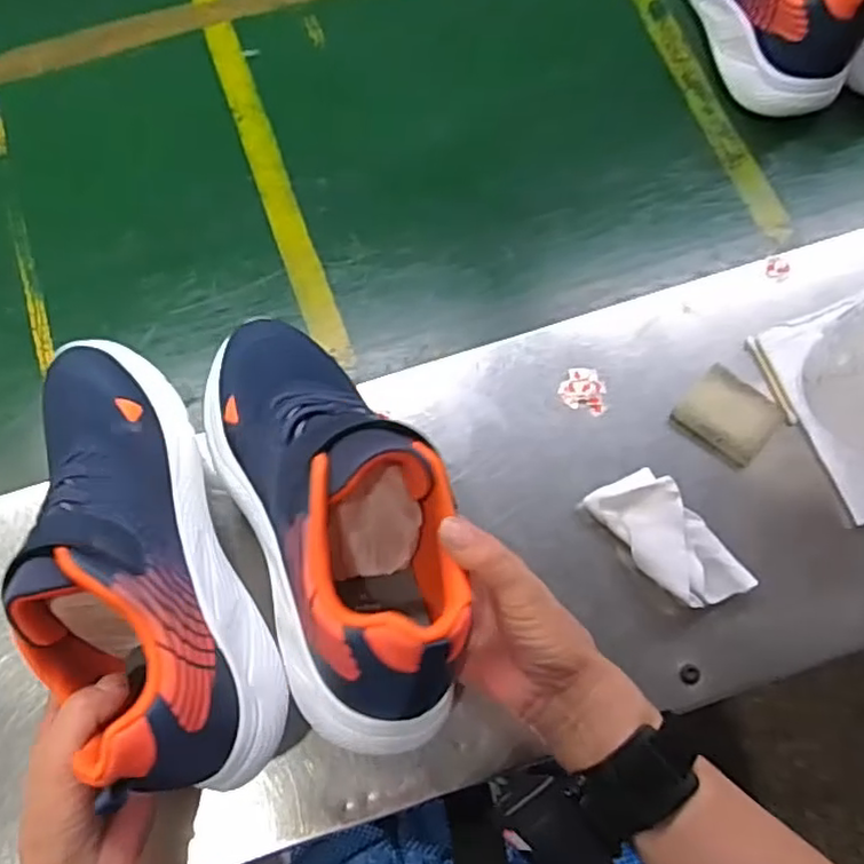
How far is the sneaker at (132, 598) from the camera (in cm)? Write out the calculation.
Edge pixels: (59, 348), (227, 791)
True span across the line of sight ≈ 24.2 cm
Span in the image = √((227 - 59)² + (791 - 348)²) = 474 px
Focal length ≈ 720 px
Distance = focal length · true span / span in the image = 720 · 24.2 / 474 = 36.8 cm
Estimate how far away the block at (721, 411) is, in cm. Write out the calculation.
Edge pixels: (690, 387), (768, 442)
True span across the line of sight ≈ 6.4 cm
Span in the image = √((768 - 690)² + (442 - 387)²) = 95 px
Distance = focal length · true span / span in the image = 720 · 6.4 / 95 = 48.5 cm
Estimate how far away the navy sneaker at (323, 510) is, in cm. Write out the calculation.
Edge pixels: (265, 320), (415, 749)
True span across the line of sight ≈ 24.1 cm
Span in the image = √((415 - 265)² + (749 - 320)²) = 454 px
Distance = focal length · true span / span in the image = 720 · 24.1 / 454 = 38.2 cm
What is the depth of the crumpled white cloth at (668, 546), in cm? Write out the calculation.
Edge pixels: (616, 480), (729, 600)
True span across the line of sight ≈ 10.4 cm
Span in the image = √((729 - 616)² + (600 - 480)²) = 165 px
Distance = focal length · true span / span in the image = 720 · 10.4 / 165 = 45.4 cm
